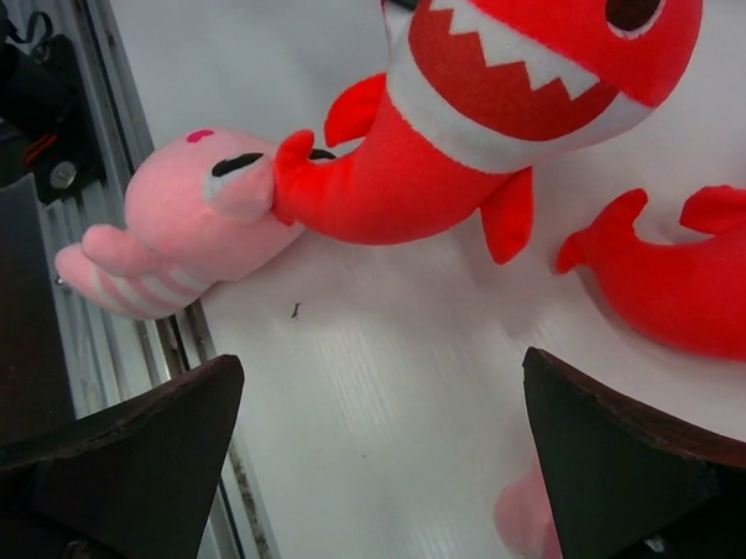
Operator: With x increasing rightward in the image, would sorting the list [the pink plush toy at (202, 225), the red shark at (493, 87)] by descending x leave it unchanged? Answer in JSON.
Robot: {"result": "no"}
Operator: Working right-to-left across the frame, which of the pink plush toy at (202, 225) and the red shark at (493, 87) gets handled last, the pink plush toy at (202, 225) or the red shark at (493, 87)? Answer in JSON.
Robot: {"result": "the pink plush toy"}
Operator: A robot ignoring depth compares the image sizes of the red shark at (493, 87) and the pink plush toy at (202, 225). Would it underestimate or overestimate the true size of the red shark at (493, 87) relative to the pink plush toy at (202, 225)? Answer in JSON.
Robot: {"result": "overestimate"}
Operator: Using the usual image convention with the origin at the top-left corner, which has a smaller row index: the pink plush toy at (202, 225) or the red shark at (493, 87)? Answer in JSON.
Robot: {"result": "the red shark"}
